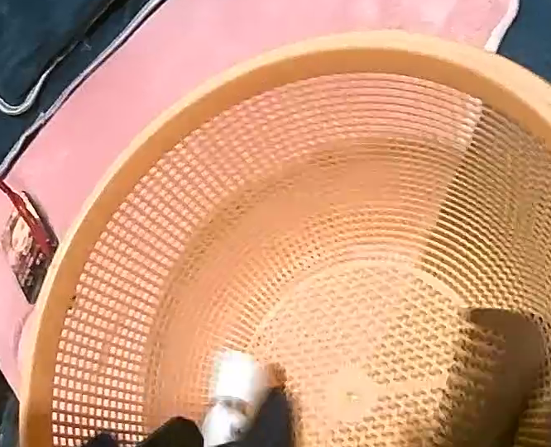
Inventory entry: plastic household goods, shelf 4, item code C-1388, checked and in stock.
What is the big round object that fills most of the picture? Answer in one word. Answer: Basket
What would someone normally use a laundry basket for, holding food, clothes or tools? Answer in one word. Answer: Clothes
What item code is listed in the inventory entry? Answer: C-1388
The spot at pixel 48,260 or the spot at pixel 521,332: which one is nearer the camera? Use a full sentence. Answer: Comparing how far the spot at pixel 48,260 and the spot at pixel 521,332 are from the camera, the nearer is the spot at pixel 521,332.
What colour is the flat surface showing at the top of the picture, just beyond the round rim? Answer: Pink
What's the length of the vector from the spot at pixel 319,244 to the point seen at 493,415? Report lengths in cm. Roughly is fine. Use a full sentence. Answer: A straight line from the spot at pixel 319,244 to the point seen at 493,415 would be 14 centimeters long.
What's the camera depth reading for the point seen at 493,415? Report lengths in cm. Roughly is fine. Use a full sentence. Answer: The point seen at 493,415 appears at a camera distance of 18 centimeters.
